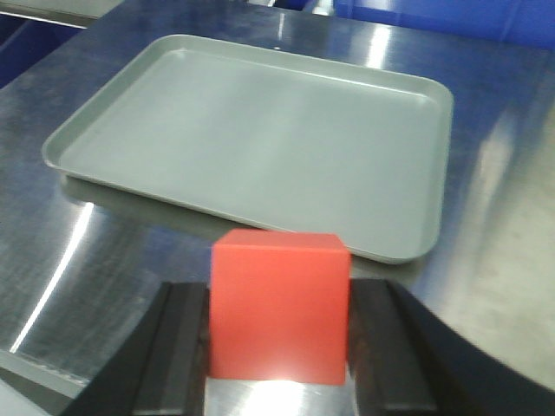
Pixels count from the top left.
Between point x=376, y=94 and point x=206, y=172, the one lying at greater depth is point x=376, y=94.
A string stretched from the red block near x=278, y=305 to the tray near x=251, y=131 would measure 33.4 centimetres.
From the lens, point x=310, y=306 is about 10.1 centimetres away.
